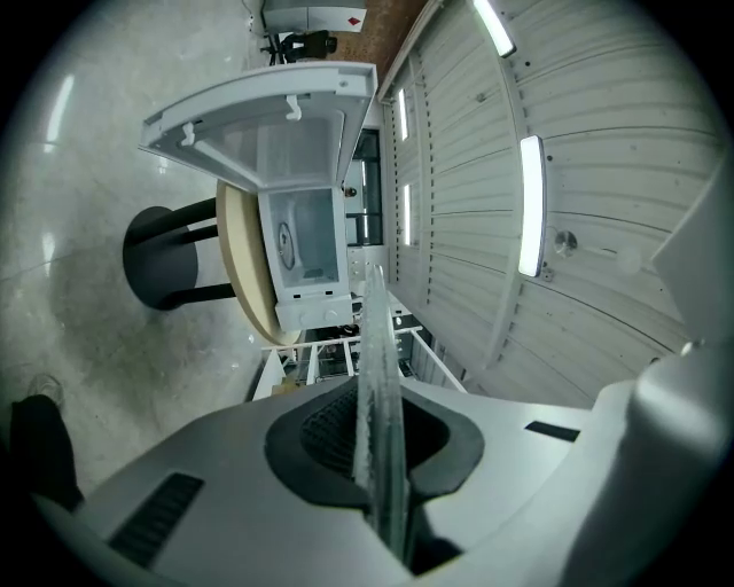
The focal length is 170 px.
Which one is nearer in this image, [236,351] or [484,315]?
[236,351]

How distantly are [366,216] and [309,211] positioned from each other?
537.8 centimetres

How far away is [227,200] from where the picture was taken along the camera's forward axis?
28.9 cm

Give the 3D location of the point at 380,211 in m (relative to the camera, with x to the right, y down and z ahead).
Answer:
(0.421, -2.665, 5.406)

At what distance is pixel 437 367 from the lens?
172.5 centimetres

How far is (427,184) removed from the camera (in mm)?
3086

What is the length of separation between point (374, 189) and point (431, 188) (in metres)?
2.615

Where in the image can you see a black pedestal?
(159, 258)

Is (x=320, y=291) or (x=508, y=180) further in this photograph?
(x=508, y=180)

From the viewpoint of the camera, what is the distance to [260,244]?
1.584 ft

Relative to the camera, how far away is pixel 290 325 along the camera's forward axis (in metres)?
0.555

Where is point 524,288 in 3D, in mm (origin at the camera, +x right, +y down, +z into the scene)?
(1838, -43, 1615)

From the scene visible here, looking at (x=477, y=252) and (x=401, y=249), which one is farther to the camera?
(x=401, y=249)

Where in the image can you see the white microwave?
(302,241)

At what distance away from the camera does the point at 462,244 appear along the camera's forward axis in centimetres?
257.4

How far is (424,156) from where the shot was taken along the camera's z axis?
2.882 meters

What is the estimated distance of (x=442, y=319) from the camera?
3.408 metres

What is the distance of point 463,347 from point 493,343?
83.9cm

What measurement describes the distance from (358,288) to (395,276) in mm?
1292
